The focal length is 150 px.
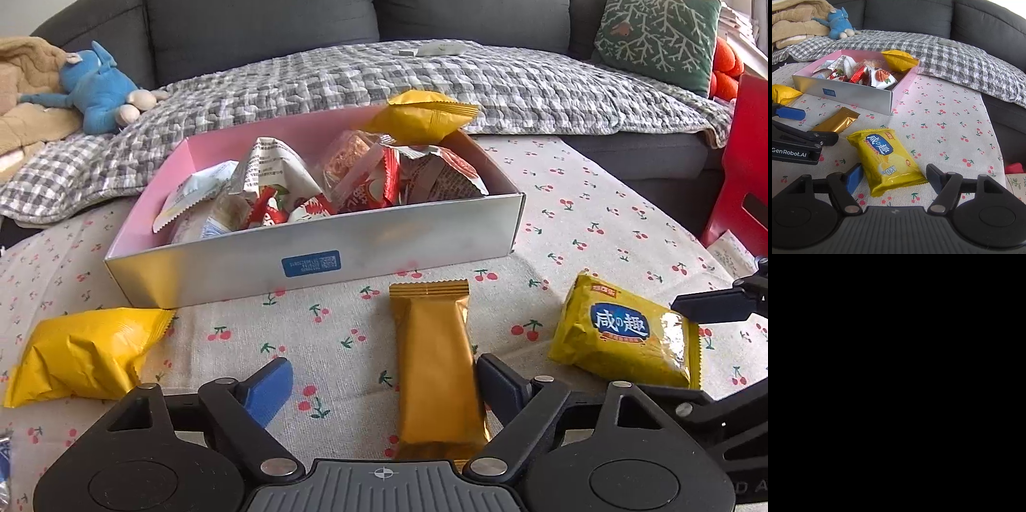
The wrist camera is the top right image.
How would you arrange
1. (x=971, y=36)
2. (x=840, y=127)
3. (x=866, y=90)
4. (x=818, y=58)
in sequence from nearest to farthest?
(x=840, y=127)
(x=866, y=90)
(x=818, y=58)
(x=971, y=36)

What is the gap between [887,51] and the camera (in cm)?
26.5

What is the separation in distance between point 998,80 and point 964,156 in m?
0.300

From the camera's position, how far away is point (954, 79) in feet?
1.141

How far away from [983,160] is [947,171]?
6.5 cm

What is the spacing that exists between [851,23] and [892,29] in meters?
0.313

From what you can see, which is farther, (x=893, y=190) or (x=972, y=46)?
(x=972, y=46)

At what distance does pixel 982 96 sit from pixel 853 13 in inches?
38.47

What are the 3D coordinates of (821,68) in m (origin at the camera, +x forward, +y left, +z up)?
(0.300, 0.190, 0.146)

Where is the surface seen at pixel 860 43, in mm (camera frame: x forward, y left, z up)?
(429, 130, 288)

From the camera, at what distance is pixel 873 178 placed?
0.122 metres

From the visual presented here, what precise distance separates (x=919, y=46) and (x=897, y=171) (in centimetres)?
38.4

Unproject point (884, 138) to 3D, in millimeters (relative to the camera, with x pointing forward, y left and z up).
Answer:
(161, 16, -12)

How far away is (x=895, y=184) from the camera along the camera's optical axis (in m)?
0.119

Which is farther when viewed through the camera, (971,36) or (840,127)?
(971,36)

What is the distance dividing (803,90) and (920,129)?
10.53 inches

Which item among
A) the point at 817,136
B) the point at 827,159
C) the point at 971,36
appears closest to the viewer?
the point at 817,136

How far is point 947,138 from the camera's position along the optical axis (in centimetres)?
20.9

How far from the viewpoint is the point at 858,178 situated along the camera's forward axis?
11.8 cm

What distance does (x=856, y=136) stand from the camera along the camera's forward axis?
0.528 ft

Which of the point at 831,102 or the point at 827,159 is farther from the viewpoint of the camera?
the point at 831,102

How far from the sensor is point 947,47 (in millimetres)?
391

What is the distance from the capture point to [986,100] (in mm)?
346
